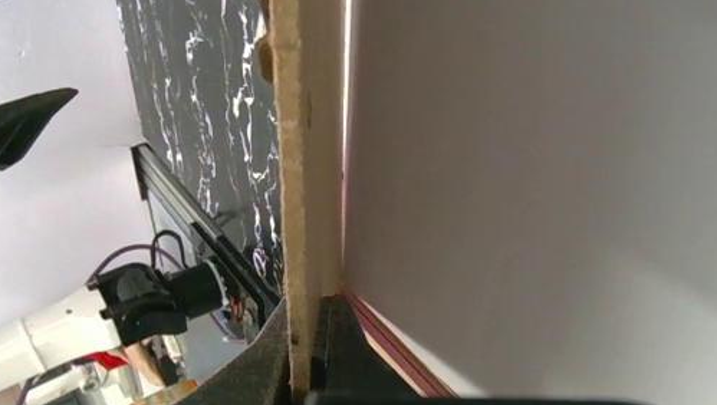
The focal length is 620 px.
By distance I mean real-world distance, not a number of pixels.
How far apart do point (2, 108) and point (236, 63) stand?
19.1 centimetres

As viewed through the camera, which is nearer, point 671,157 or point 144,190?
point 671,157

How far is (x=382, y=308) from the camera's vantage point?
45.5 cm

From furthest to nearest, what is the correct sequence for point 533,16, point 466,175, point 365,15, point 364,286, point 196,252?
point 196,252, point 364,286, point 365,15, point 466,175, point 533,16

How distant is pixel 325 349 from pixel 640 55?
0.189 m

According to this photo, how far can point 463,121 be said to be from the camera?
324 millimetres

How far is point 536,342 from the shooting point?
1.070 ft

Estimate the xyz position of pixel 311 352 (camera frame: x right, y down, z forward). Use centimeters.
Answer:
(-0.8, 2.4, 9.9)

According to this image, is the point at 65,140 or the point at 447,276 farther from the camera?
the point at 65,140

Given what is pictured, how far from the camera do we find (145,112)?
85.1 cm

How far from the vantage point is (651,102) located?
0.234 metres

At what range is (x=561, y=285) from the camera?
30.0 cm

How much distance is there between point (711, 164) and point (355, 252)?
27.9cm

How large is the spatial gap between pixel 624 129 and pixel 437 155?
0.120 m

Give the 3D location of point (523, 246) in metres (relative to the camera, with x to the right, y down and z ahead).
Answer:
(0.083, 0.022, 0.313)

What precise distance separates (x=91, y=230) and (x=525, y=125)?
2.852 feet

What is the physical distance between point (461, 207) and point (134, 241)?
82.7 cm

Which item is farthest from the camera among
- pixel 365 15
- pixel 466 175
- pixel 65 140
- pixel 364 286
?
pixel 65 140

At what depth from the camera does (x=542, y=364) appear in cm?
32.8

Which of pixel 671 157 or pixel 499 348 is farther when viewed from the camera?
pixel 499 348

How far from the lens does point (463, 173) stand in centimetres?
33.7

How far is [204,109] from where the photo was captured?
0.646m

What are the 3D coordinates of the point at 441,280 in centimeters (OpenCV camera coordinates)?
(5.1, 4.8, 38.3)
